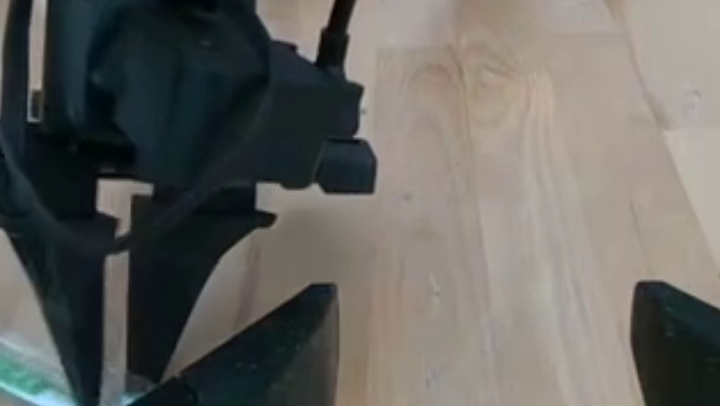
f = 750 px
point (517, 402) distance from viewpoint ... 25.7 centimeters
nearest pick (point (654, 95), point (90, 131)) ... point (90, 131)
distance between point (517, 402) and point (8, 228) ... 17.3 centimeters
